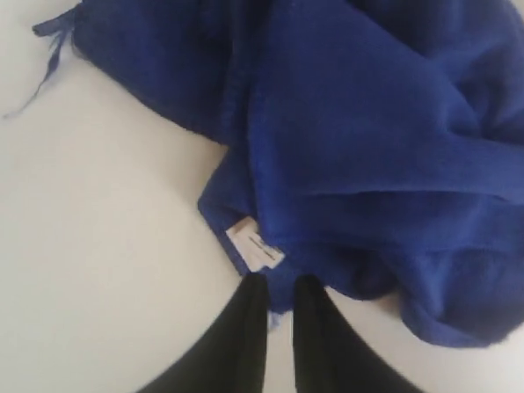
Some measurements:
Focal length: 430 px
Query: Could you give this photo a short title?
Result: Crumpled blue cloth on white
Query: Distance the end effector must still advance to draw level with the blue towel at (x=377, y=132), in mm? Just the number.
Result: 57
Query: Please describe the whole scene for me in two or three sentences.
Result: A dark blue cloth lies crumpled on a plain, pale surface, with a small whitish tag-like patch near its lower edge. Dark, blurry gripper fingers reach in from the bottom of the view.
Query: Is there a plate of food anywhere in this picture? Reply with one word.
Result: No
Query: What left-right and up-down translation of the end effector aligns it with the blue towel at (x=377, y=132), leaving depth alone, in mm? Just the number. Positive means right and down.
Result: 37, -36
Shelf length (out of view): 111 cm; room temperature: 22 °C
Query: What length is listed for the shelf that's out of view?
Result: The shelf is listed as 111 cm long.
